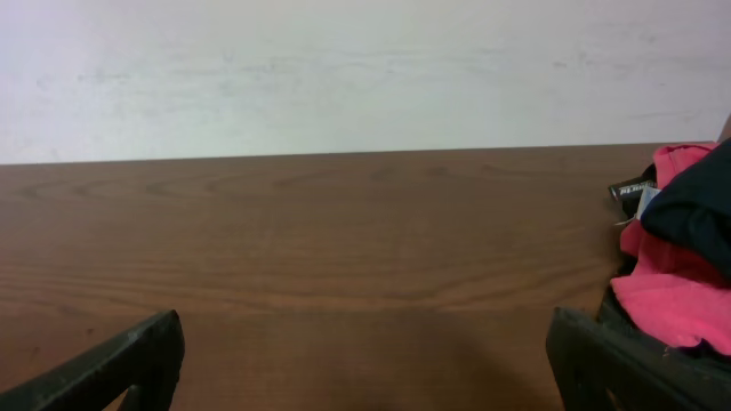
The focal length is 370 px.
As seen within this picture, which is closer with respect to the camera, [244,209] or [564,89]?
[244,209]

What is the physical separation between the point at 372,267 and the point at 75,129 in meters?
0.581

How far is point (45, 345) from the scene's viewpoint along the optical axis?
30.6cm

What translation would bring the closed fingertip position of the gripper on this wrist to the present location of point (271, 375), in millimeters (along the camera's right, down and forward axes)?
(-67, 93, 179)

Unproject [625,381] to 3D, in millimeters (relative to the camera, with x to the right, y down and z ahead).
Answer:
(49, 33, 68)

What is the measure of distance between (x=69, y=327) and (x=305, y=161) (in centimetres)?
36.9

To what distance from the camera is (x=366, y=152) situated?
24.53 inches

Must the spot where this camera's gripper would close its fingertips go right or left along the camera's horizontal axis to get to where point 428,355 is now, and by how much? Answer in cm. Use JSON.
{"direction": "right", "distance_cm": 5.1}

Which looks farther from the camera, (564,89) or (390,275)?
(564,89)

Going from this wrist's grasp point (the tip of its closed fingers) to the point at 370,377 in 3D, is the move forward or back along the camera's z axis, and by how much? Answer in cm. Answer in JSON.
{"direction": "forward", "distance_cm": 17.4}

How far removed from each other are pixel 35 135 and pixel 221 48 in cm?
37.1

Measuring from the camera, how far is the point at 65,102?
1.948 feet

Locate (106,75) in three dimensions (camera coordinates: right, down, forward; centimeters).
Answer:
(-39.7, -19.9, 57.1)

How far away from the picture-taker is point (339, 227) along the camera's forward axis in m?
0.435

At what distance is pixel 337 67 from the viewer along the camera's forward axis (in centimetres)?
55.7

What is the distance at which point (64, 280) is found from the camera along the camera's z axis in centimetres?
37.5

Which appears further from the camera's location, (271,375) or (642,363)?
(271,375)

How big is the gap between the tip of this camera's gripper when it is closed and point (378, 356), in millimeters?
207

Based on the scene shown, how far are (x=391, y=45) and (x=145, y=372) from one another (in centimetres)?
54.0

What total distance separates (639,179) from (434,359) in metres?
0.328

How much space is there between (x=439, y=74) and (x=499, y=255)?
1.003ft

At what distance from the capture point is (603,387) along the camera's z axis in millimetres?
78

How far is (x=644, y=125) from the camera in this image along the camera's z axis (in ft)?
1.936

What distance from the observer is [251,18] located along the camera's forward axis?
526mm

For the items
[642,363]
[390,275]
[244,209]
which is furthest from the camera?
[244,209]

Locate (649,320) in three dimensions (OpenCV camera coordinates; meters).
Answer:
(0.218, 0.089, 0.278)

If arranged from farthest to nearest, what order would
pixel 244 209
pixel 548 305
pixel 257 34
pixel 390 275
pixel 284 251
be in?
1. pixel 257 34
2. pixel 244 209
3. pixel 284 251
4. pixel 390 275
5. pixel 548 305
